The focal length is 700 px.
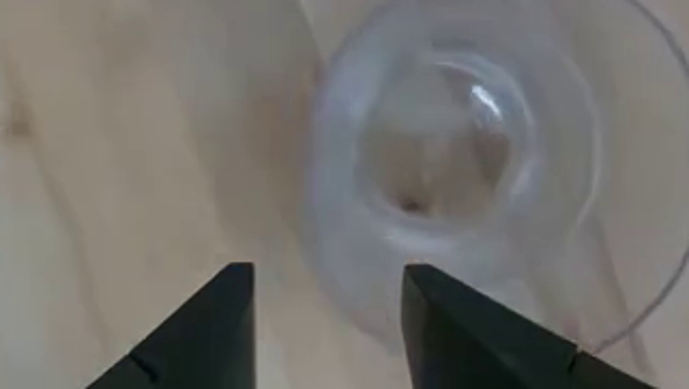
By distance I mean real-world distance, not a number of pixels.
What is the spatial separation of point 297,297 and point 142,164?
0.200 feet

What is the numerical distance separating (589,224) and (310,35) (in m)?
0.097

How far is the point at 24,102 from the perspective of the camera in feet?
0.659

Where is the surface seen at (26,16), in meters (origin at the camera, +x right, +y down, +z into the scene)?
(-0.094, -0.053, 0.197)

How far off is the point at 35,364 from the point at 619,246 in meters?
0.180

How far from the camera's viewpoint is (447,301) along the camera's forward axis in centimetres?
9.3

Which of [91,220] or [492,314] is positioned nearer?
[492,314]

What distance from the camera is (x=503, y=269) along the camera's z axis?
0.693 ft

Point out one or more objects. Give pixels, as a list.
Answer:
- tiny clear glass cup (509, 145)

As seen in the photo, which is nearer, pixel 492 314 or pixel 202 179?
pixel 492 314

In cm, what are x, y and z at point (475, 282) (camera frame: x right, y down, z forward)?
(3.8, 2.6, 21.2)

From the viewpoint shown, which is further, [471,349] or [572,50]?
[572,50]

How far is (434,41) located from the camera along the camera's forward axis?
202mm

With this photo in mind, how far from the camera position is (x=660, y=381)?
0.217 m

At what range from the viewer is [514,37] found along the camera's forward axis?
202mm

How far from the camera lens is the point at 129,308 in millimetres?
210

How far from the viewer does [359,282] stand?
211 mm
